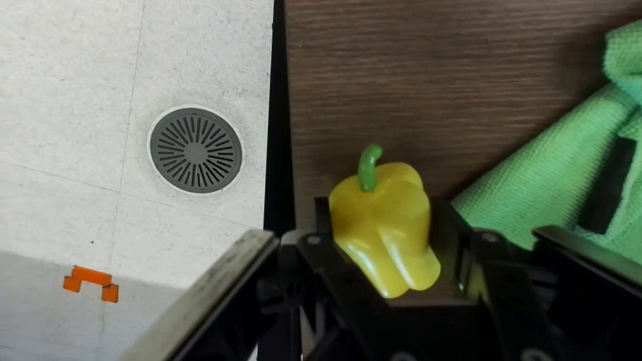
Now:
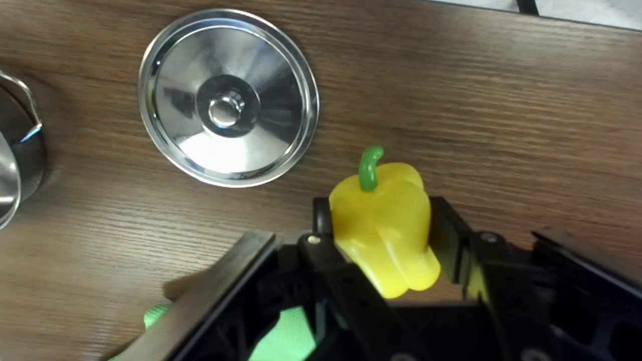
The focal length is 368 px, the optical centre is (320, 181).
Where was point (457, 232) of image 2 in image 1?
on the gripper
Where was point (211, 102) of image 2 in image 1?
out of view
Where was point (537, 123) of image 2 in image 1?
out of view
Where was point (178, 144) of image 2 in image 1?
out of view
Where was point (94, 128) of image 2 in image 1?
out of view
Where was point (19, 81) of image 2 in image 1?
out of view
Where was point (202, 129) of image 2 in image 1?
out of view
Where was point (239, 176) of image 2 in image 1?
out of view
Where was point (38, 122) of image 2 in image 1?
out of view
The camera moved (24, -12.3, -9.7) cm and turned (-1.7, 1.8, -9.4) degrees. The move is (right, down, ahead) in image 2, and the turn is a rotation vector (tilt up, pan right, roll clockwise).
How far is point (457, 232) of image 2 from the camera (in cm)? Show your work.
Match in image 1: it moves with the camera, so can't triangulate
Depth ≈ 13.3 cm
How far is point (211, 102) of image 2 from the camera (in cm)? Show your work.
Match in image 1: out of view, so can't triangulate
Depth ≈ 19.9 cm
